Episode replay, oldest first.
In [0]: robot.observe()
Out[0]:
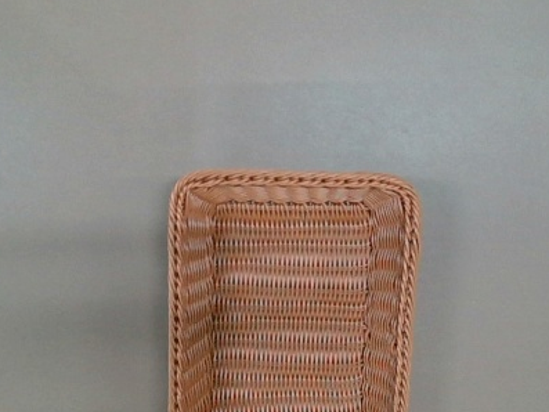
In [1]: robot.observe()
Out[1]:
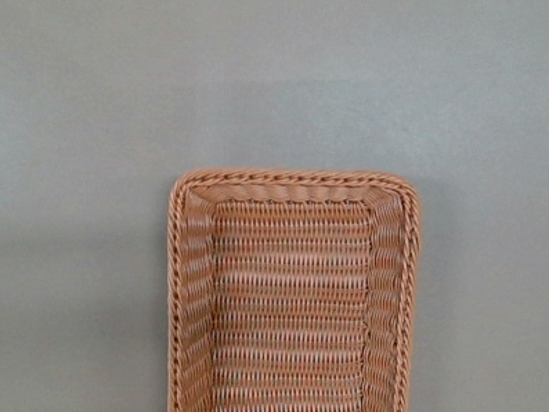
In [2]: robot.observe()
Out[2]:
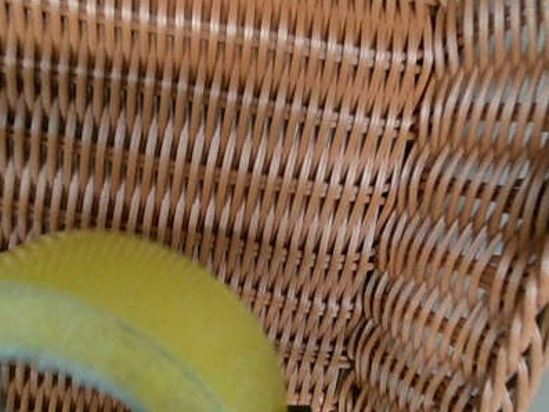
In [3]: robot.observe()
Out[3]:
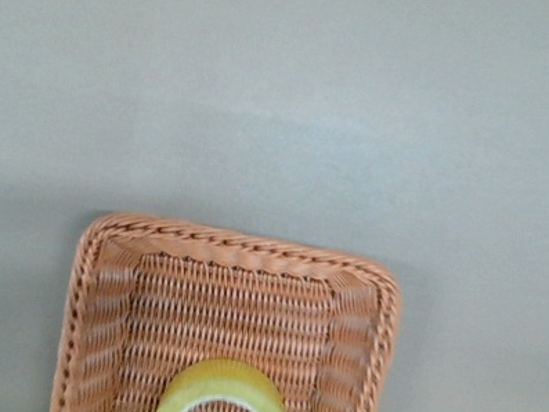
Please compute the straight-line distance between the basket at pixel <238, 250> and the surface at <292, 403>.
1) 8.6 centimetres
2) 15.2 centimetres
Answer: 2
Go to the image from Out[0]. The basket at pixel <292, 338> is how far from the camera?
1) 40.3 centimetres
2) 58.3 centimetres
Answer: 2
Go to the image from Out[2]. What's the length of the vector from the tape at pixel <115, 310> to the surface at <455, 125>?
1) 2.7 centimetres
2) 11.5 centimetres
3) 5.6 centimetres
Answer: 2
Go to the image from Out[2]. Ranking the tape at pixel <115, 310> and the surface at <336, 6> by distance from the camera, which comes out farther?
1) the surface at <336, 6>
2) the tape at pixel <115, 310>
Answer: 1
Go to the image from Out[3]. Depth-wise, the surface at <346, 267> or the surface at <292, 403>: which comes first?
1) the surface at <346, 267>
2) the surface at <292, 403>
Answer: 1
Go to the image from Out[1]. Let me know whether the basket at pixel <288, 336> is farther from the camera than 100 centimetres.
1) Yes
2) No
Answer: 2
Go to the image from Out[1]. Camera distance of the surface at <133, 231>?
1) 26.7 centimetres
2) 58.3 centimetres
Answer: 2
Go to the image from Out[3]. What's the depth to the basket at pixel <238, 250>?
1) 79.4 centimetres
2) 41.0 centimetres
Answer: 2
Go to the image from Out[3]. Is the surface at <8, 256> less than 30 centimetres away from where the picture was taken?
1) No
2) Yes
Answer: 1
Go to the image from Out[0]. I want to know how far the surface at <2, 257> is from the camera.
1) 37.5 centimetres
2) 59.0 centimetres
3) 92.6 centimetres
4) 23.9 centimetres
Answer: 2
